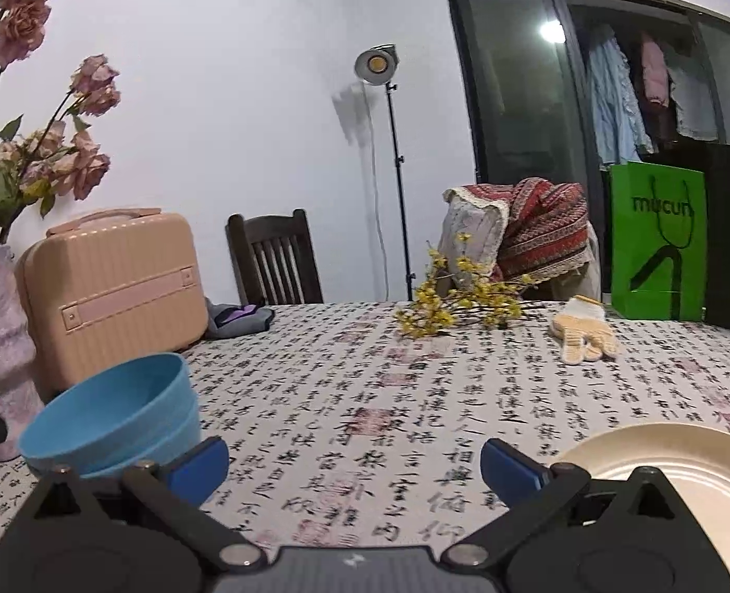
Which sits closer to the camera, the point at 358,452 or the point at 194,533, in this frame?

The point at 194,533

What's the length of the vector from the point at 537,588 to the point at 177,473?

Around 95 millimeters

What is the distance between the camera and the point at 349,165?

Around 1927 millimeters

does the camera sit more than 50 millimeters from the point at 177,473
Reply YES or NO.

YES

Depth estimate for the point at 568,391, please.

Around 367 millimeters

depth from camera for the point at 126,145

Around 703 millimeters

What's the depth of the point at 537,588 in this frame?

Around 41 millimeters

